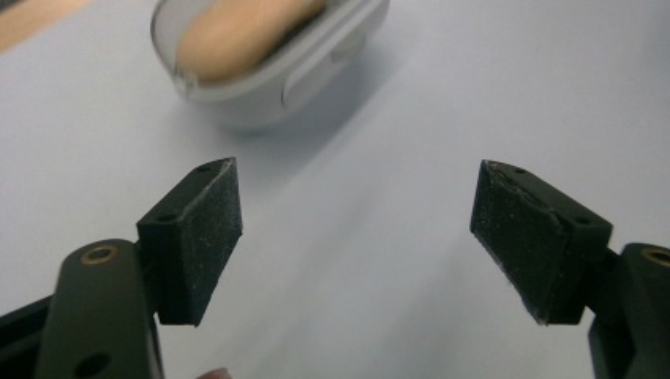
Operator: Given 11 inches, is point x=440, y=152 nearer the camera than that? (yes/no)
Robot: yes
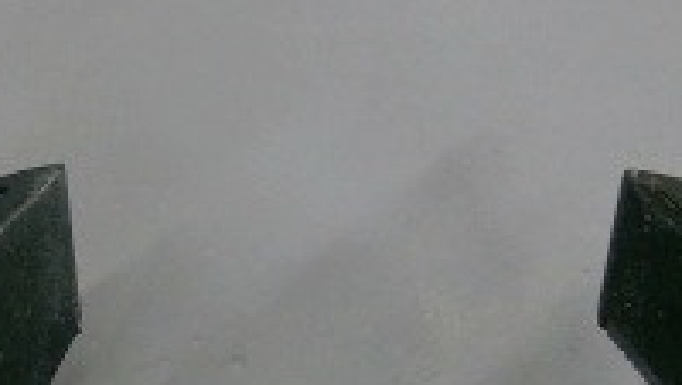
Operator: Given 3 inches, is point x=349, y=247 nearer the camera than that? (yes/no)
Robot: no
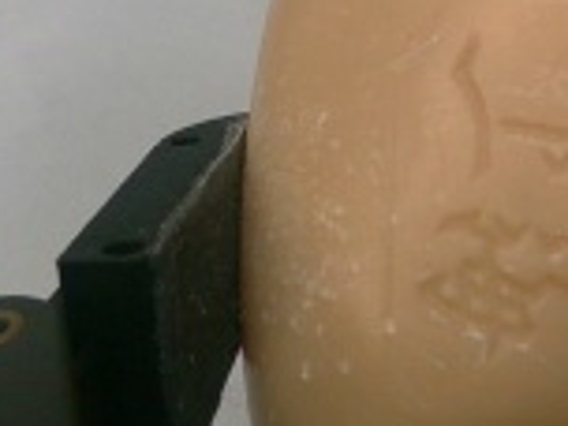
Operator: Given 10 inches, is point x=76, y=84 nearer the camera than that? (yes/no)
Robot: yes
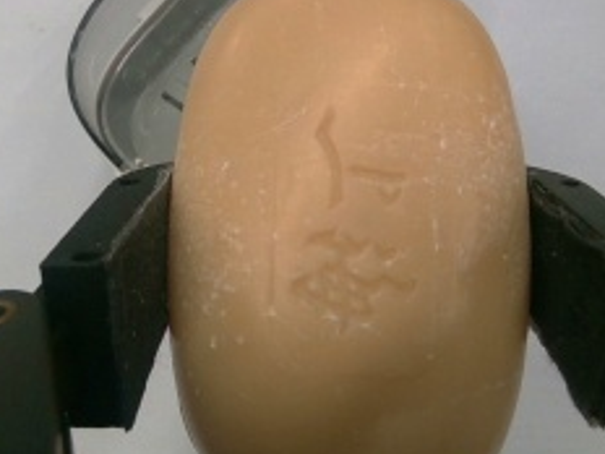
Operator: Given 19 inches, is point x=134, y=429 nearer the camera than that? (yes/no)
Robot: yes
